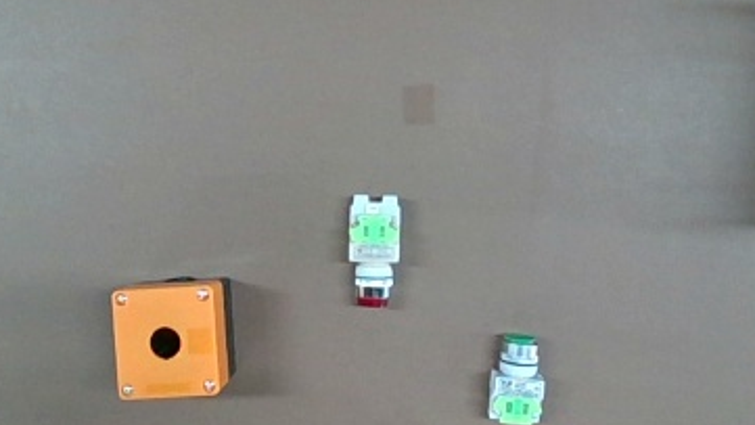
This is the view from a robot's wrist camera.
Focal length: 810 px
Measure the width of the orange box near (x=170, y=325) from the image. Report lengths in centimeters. Approximately 7.9 cm
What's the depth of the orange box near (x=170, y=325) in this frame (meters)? Approximately 0.561 m
